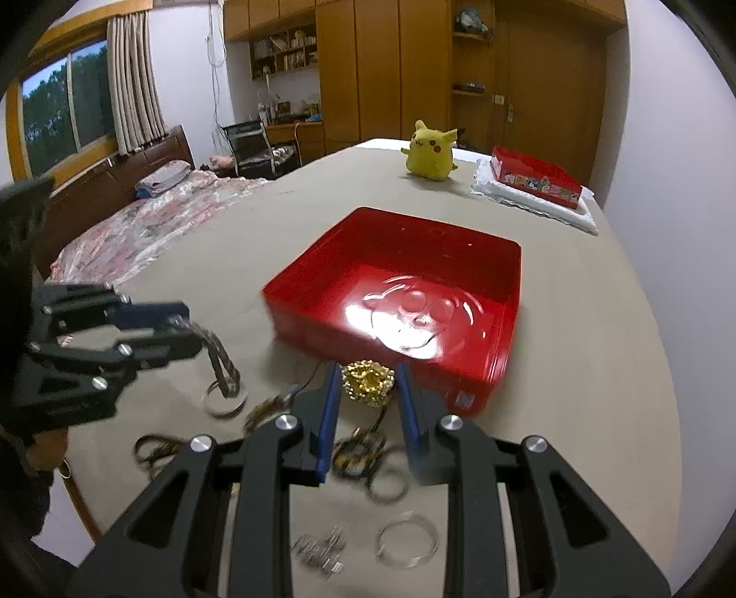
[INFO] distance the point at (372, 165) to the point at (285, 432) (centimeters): 86.2
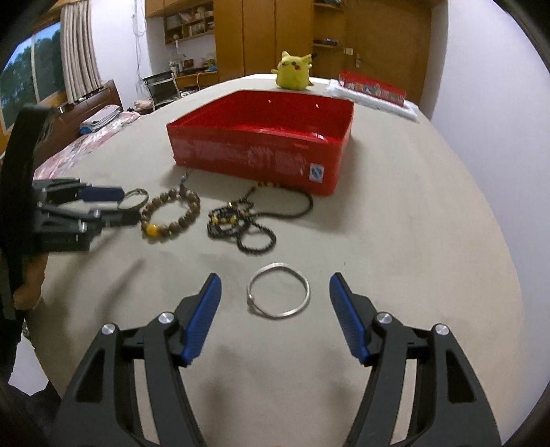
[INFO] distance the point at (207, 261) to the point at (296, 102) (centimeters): 34.9
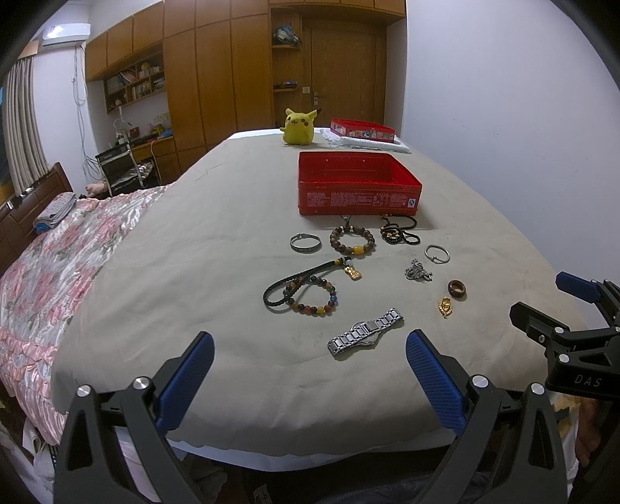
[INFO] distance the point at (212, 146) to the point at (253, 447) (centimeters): 255.1
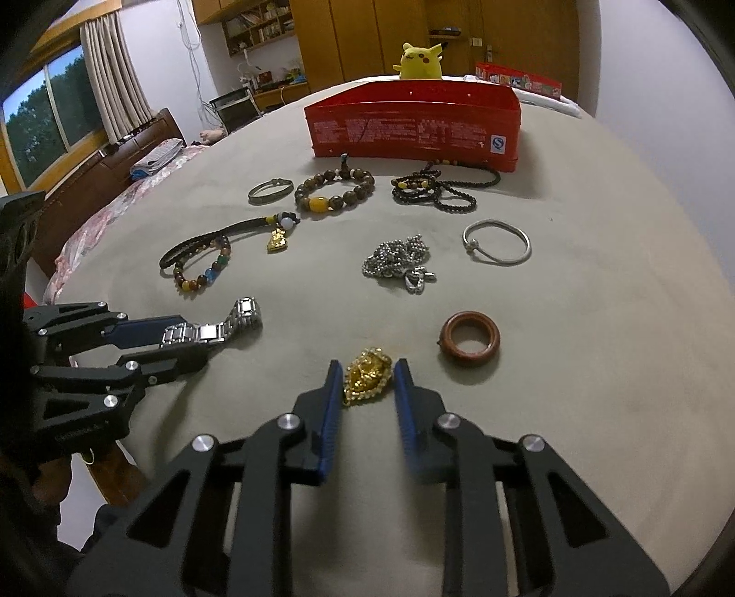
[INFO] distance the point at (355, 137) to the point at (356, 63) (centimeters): 221.8
